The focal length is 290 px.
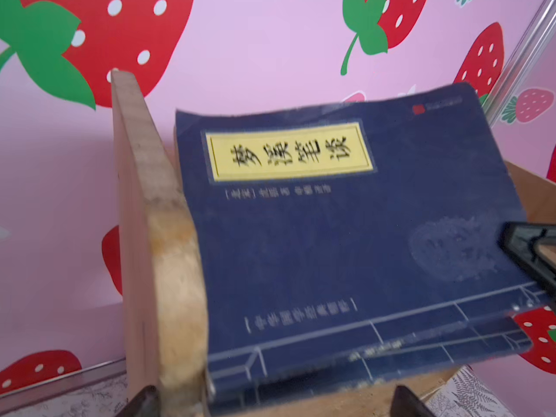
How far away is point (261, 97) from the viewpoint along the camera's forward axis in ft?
1.378

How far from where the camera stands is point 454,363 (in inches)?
5.32

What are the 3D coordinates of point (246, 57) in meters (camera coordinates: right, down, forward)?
(-0.040, -0.175, 0.383)

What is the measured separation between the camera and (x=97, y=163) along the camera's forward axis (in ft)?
1.165

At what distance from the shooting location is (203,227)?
0.432ft

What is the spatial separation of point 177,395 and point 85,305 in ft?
1.469

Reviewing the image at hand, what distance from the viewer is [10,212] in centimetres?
33.2

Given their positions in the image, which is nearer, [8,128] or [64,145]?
[8,128]

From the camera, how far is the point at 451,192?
17.4 centimetres

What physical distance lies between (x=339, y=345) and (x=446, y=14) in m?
0.586

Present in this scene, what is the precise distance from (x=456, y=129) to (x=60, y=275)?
48.3 centimetres

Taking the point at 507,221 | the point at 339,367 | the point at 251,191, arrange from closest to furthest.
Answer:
1. the point at 339,367
2. the point at 251,191
3. the point at 507,221

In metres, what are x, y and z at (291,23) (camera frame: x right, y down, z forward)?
(0.017, -0.217, 0.390)

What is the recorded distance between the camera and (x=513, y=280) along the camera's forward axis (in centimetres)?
15.4

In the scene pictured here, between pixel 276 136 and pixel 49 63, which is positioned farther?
pixel 49 63

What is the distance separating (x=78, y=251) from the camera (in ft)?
1.290

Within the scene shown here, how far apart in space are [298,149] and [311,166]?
0.041 feet

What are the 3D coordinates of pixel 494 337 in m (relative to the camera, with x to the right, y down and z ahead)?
(0.117, 0.065, 0.151)

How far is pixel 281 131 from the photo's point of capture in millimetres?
172

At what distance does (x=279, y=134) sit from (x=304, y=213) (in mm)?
50

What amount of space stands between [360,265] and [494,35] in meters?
0.685

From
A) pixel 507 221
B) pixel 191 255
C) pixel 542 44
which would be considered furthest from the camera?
pixel 542 44

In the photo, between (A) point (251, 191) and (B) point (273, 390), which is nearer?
(B) point (273, 390)
